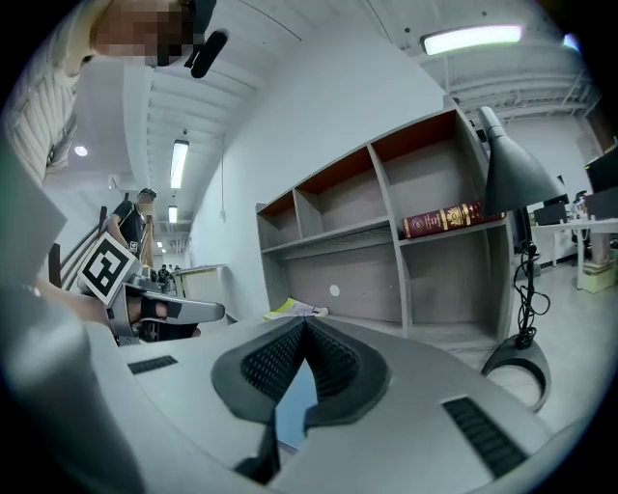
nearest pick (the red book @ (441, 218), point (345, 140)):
The red book @ (441, 218)
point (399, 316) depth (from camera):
16.7 inches
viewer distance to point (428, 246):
14.5 inches
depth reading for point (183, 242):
158.7 inches
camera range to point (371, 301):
19.7 inches
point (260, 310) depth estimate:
43.8 inches
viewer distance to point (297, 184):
21.2 inches
